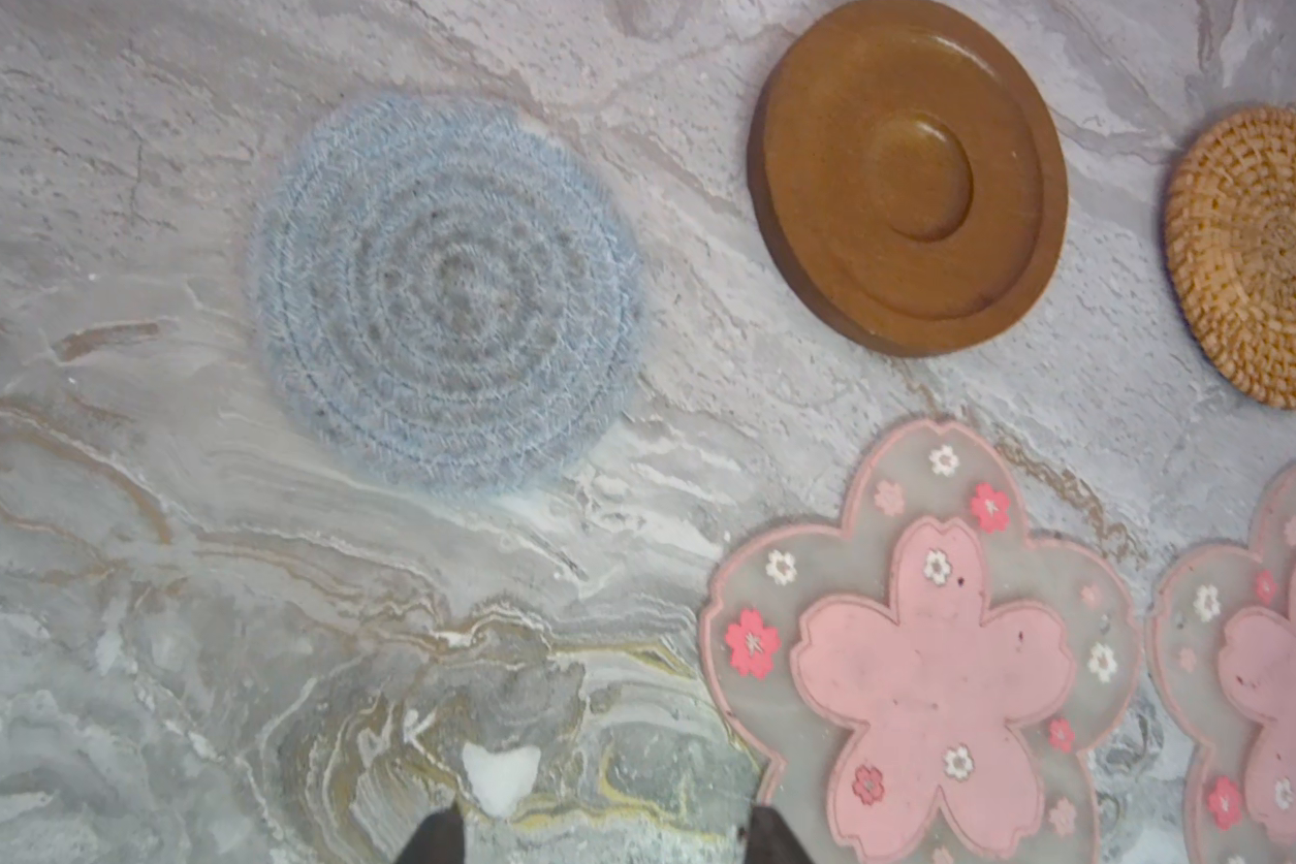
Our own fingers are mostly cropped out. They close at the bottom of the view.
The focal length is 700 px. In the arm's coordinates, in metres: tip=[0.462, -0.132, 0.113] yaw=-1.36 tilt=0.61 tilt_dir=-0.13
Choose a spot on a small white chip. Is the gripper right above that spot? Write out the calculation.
Small white chip: pixel (500, 775)
Going straight down, the gripper lands at: (514, 687)
Error right in the image ≈ -0.003 m
Error up in the image ≈ -0.021 m
Image right, in the arm's axes = (cos(yaw), sin(yaw)) = (cos(-1.36), sin(-1.36)) = (0.209, -0.978)
Image up, in the arm's axes = (-sin(yaw), cos(yaw)) = (0.978, 0.209)
Move = error right × image right + error up × image up = -0.003 × (0.209, -0.978) + (-0.021) × (0.978, 0.209) = (-0.021, -0.001) m
Goal = tip + move = (0.462, -0.132) + (-0.021, -0.001) = (0.441, -0.133) m
Distance to move = √((-0.021)² + (-0.001)²) = 0.021 m
Lined up (within 0.02 m)? 0.021 ≥ 0.02, so no
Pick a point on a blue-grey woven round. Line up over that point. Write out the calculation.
Blue-grey woven round: pixel (448, 290)
Going straight down, the gripper lands at: (514, 687)
Error right in the image ≈ -0.019 m
Error up in the image ≈ 0.102 m
Image right, in the arm's axes = (cos(yaw), sin(yaw)) = (cos(-1.36), sin(-1.36)) = (0.209, -0.978)
Image up, in the arm's axes = (-sin(yaw), cos(yaw)) = (0.978, 0.209)
Move = error right × image right + error up × image up = -0.019 × (0.209, -0.978) + 0.102 × (0.978, 0.209) = (0.096, 0.040) m
Goal = tip + move = (0.462, -0.132) + (0.096, 0.040) = (0.558, -0.092) m
Distance to move = √(0.096² + 0.040²) = 0.104 m
Already lined up (within 0.02 m)? 0.104 ≥ 0.02, so no
